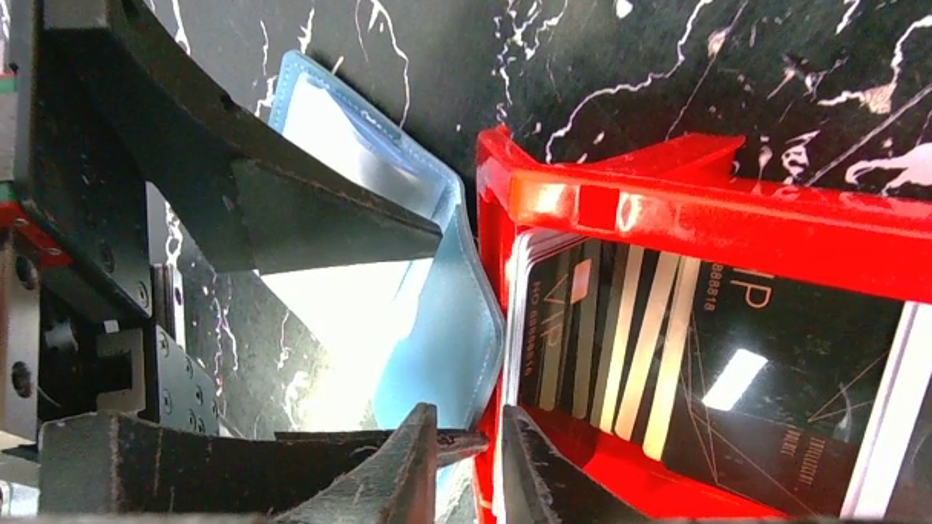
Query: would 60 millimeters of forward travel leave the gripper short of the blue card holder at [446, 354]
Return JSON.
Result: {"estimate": false}
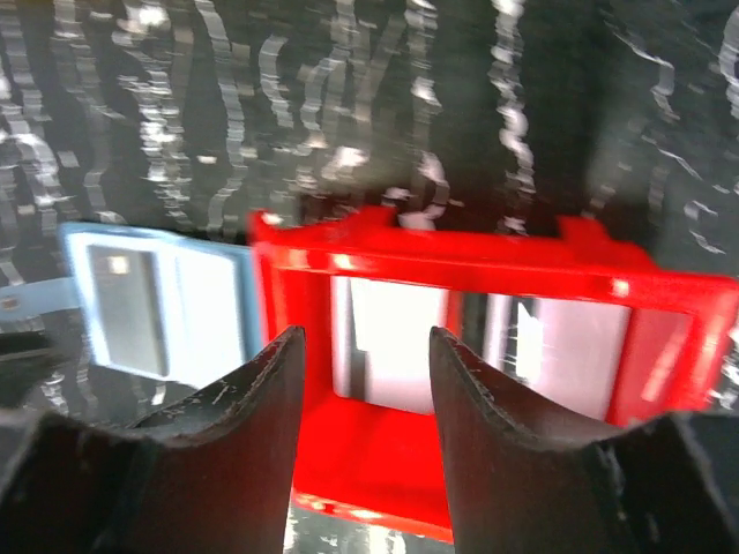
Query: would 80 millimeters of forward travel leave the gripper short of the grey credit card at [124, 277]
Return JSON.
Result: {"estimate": true}
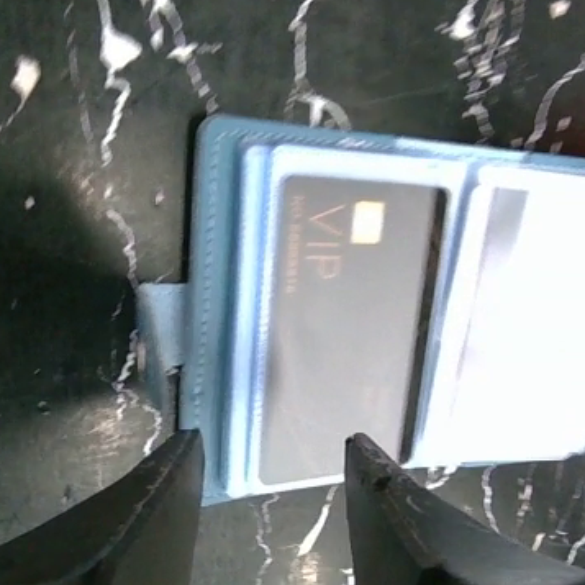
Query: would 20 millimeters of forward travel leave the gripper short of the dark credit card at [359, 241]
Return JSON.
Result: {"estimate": true}
